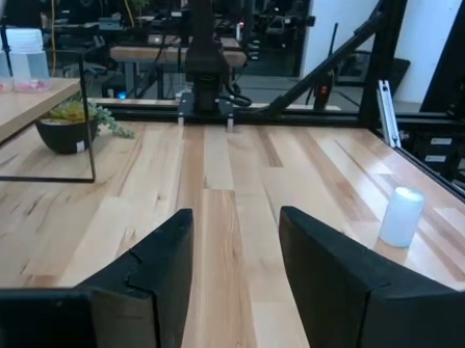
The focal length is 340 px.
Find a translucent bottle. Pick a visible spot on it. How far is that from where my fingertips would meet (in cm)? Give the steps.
Where the fingertips would meet: at (236, 223), depth ≈ 11.0 cm
Translucent bottle: at (29, 67), depth ≈ 37.2 cm
Ahead = object depth − fingertip depth = 37.2 − 11.0 = 26.2 cm
Right of the fingertips ≈ -20.5 cm
Down from the fingertips ≈ -12.8 cm
Straight-line distance = √(ahead² + right² + down²) = √(26.2² + (-20.5)² + (-12.8)²) = 35.6 cm
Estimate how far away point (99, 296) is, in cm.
3.7
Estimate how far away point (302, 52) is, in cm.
380.0
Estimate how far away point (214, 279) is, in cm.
32.3
